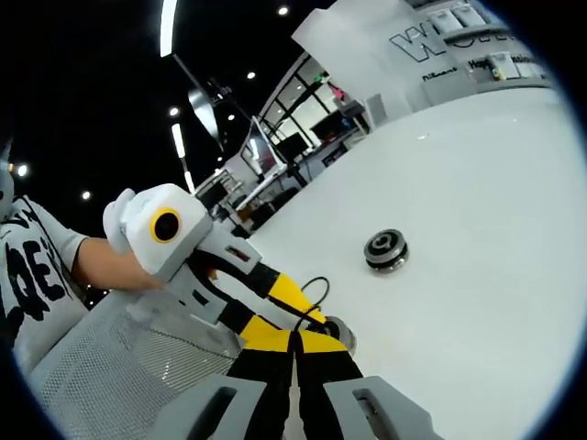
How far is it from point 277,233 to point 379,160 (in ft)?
1.157

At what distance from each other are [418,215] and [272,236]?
40.8 cm

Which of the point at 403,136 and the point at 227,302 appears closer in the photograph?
the point at 227,302

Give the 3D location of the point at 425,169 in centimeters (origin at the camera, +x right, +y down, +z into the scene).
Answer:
(22.0, -10.8, 26.4)

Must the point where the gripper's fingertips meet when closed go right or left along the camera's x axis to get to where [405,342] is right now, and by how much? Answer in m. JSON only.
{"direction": "right", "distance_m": 0.071}

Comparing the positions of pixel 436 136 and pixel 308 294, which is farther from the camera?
pixel 436 136

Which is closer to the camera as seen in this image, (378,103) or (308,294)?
(308,294)

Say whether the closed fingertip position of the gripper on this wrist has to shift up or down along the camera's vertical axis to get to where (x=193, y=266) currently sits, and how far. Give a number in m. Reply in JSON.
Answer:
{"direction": "up", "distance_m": 0.031}

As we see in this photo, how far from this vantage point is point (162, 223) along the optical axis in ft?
0.401

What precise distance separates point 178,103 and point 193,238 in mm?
3155

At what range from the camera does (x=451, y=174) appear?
0.198m

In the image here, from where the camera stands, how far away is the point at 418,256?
0.152m

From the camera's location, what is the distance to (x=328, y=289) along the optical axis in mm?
206

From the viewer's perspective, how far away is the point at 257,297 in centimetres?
30.1

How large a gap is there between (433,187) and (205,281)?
0.292 m

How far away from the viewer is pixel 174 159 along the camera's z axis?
3.111 m

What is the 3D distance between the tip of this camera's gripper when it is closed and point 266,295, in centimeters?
3.4

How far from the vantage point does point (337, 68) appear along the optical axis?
5.861 ft

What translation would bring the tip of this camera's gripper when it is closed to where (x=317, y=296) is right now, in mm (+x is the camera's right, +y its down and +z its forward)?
(21, 10, 82)

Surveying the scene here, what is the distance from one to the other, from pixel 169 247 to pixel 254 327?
0.089 meters

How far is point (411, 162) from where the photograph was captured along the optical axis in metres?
0.322

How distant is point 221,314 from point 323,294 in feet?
0.372

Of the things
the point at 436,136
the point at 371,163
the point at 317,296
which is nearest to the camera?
the point at 317,296

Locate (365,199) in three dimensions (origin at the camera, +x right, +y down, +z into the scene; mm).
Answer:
(127, -61, 334)

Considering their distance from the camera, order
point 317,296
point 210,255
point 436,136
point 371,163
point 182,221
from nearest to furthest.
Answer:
point 182,221, point 210,255, point 317,296, point 436,136, point 371,163

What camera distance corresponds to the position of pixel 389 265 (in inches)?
6.07

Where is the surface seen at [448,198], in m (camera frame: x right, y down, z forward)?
(0.180, -0.040, 0.173)
